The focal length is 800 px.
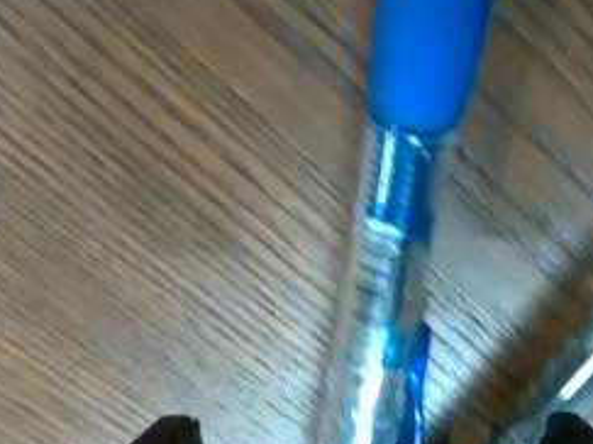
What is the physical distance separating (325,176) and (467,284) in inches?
0.99

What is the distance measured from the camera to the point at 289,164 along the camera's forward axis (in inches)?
3.95

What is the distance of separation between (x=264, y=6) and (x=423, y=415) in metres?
0.063

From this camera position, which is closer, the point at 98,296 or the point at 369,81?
the point at 369,81

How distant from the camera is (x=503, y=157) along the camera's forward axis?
0.320 feet

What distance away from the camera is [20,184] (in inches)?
4.12

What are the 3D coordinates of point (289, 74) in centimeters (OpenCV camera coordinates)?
(-0.1, -1.8, 9.4)

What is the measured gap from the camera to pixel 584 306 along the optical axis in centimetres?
10.8

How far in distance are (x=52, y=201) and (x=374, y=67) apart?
4.7 cm

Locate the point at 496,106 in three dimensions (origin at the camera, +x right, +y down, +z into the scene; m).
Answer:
(0.024, -0.014, 0.094)

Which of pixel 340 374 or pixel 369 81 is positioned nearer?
pixel 369 81

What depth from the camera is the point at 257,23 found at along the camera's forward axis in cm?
9.1

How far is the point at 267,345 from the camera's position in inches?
4.53

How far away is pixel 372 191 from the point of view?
0.095 meters

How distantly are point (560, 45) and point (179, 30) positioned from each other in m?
0.044

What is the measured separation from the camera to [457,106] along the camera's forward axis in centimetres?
8.4

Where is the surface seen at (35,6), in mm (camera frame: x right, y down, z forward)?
(-29, -25, 92)

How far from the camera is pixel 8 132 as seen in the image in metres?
0.101

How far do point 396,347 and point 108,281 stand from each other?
0.040 meters

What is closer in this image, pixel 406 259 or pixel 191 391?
pixel 406 259

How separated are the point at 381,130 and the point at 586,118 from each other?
2.6 centimetres
